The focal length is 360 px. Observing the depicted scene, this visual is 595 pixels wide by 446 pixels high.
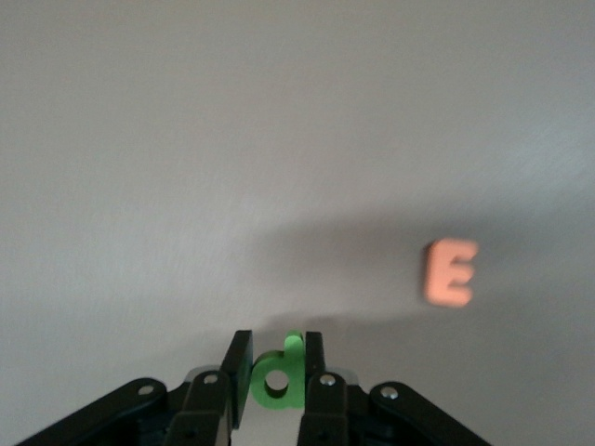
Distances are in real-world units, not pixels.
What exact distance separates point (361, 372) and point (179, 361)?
0.318 feet

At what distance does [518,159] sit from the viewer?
7.47 inches

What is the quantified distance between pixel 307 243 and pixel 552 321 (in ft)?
0.44

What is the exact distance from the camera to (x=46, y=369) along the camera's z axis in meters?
0.20

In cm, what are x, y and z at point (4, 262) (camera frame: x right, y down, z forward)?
(-16.5, 2.0, 19.9)

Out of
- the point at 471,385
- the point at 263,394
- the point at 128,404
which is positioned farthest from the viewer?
the point at 471,385

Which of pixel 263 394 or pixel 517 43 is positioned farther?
pixel 517 43

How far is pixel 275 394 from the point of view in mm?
154

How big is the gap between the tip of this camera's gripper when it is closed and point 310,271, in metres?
0.05

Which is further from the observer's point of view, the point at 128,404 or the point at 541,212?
the point at 541,212

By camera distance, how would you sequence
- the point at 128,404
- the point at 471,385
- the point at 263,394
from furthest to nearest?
the point at 471,385 → the point at 263,394 → the point at 128,404

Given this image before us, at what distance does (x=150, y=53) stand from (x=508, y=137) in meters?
0.20

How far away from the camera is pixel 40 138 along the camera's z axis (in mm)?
201

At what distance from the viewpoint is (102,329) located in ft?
0.64

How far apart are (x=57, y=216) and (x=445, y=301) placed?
8.45 inches

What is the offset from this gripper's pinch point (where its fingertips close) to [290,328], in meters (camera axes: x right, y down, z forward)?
(0.005, -0.008, 0.027)

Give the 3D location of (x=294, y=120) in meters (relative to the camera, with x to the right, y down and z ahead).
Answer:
(-0.003, -0.058, 0.196)

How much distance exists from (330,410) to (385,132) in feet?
0.47

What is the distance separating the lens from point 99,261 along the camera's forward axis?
0.20m

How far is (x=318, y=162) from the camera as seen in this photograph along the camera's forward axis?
19.4cm

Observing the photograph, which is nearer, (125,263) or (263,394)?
(263,394)

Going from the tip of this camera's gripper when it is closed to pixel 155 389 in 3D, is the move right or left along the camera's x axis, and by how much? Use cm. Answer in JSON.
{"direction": "left", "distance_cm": 3.4}

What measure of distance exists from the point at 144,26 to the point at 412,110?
15.6 centimetres

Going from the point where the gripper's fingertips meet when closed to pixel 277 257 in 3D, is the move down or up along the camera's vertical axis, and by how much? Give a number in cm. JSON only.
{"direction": "up", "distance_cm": 4.6}

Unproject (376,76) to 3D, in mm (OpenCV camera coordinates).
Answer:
(42, -82, 195)

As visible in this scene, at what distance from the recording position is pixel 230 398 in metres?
0.12

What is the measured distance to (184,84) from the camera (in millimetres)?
199
